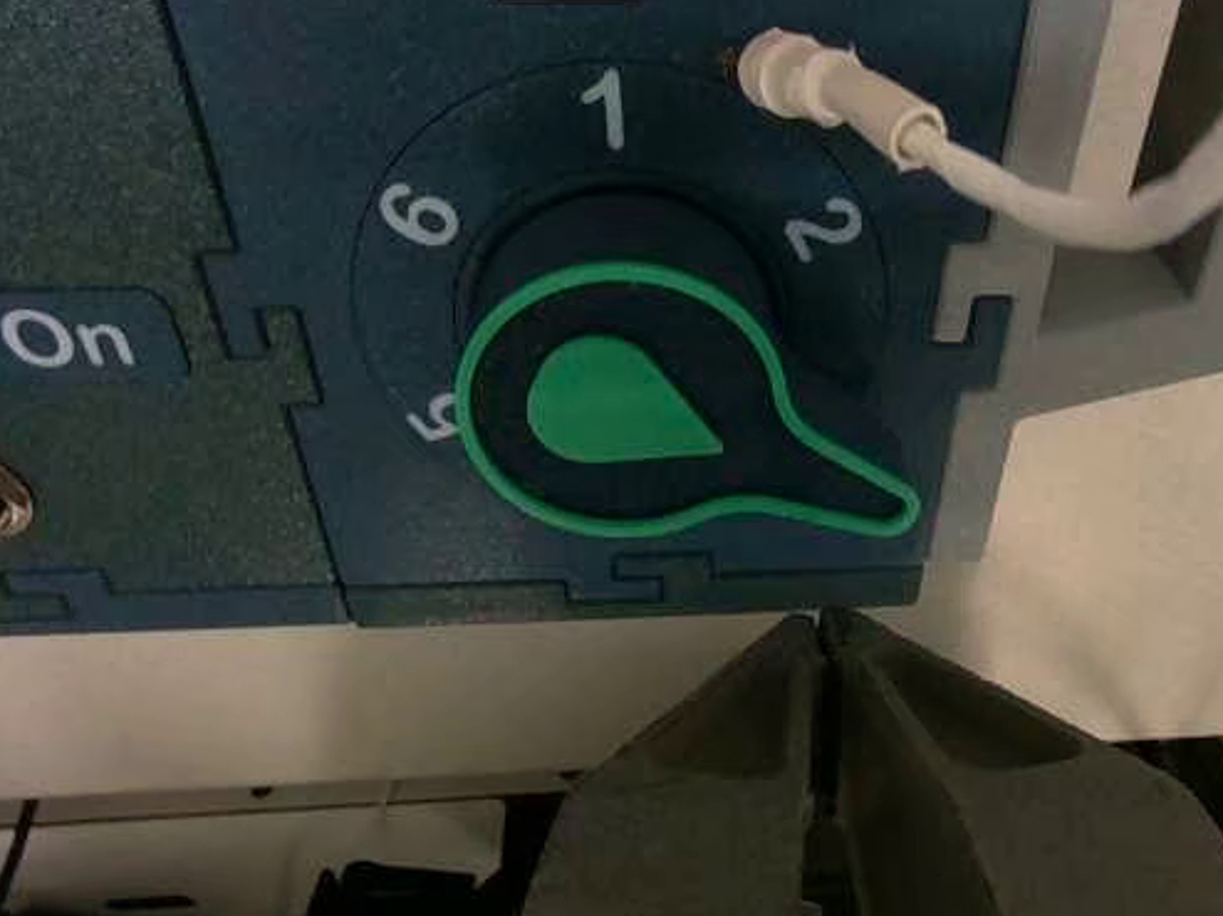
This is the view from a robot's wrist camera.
The length of the knob is about 5.4 cm.
The estimated depth of the knob from the camera is 13.0 cm.
